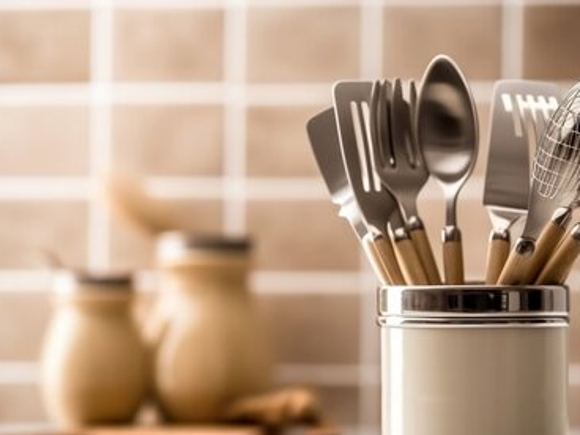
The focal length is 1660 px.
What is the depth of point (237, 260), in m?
1.78
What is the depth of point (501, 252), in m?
1.22
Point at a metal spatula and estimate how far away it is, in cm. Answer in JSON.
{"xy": [513, 158], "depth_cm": 124.6}
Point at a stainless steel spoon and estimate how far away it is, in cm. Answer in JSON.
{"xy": [448, 147], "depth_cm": 127.2}
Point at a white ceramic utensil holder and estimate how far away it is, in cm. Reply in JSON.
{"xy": [475, 396], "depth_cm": 119.3}
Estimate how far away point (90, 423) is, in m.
1.72
